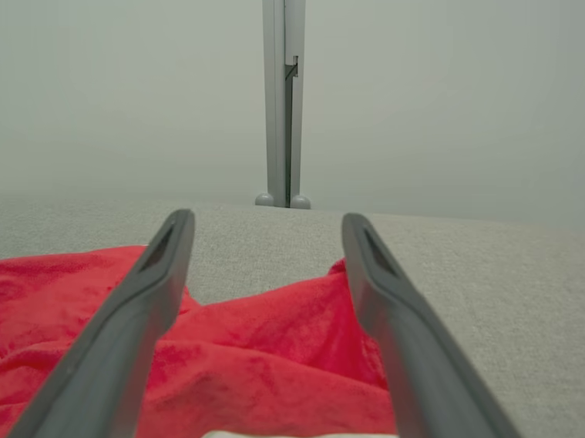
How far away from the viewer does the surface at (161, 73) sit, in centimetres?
64.4 centimetres
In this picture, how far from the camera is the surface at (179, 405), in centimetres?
16.6 centimetres
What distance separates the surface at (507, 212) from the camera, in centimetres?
67.9 centimetres
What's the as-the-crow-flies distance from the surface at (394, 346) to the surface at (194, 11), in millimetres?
657 millimetres
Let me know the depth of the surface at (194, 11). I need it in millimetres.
589 millimetres
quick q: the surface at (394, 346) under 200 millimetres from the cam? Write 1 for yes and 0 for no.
1
